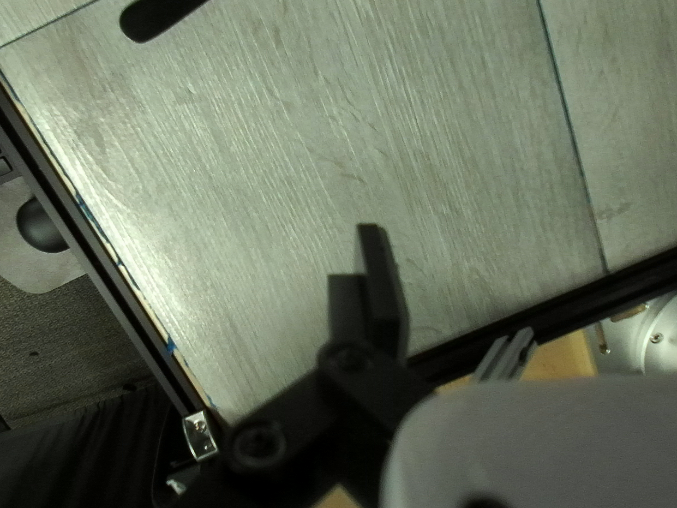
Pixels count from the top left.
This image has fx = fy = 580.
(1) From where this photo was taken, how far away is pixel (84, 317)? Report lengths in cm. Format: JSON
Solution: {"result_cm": 140.2}
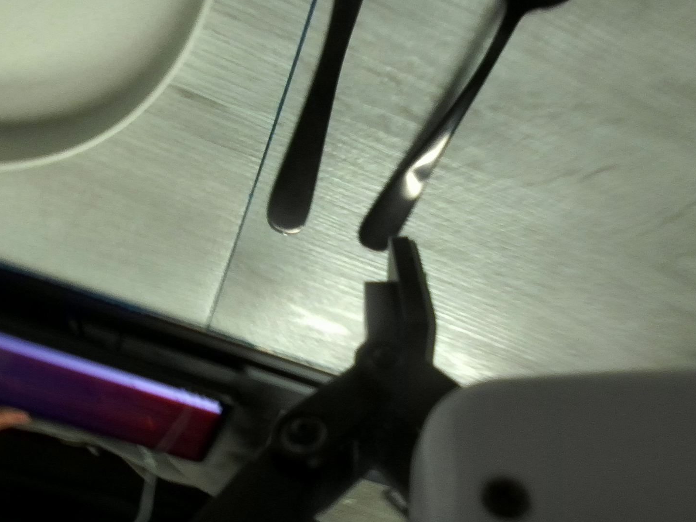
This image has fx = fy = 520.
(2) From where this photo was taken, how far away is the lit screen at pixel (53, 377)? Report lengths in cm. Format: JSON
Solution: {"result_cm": 33.4}
